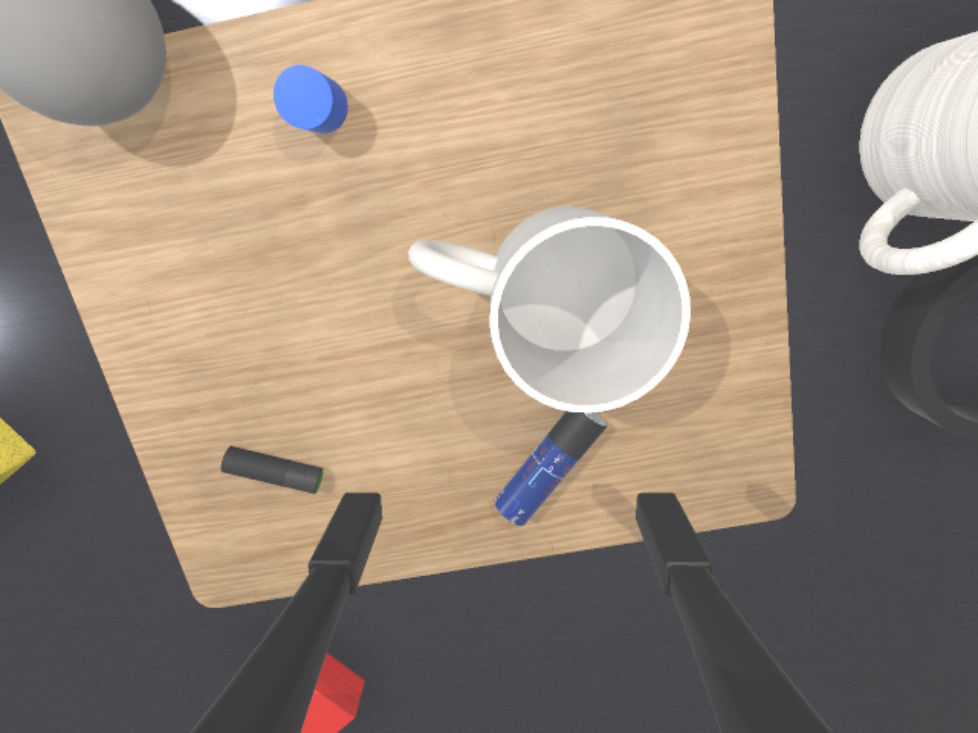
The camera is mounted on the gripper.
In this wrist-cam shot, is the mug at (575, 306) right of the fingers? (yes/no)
Yes.
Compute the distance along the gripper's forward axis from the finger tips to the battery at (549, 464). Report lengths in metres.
0.145
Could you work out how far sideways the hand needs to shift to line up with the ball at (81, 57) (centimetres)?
left by 15.3
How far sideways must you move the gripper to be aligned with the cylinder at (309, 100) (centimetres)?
left by 8.2
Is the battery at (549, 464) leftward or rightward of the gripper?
right
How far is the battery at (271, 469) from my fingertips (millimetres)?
205
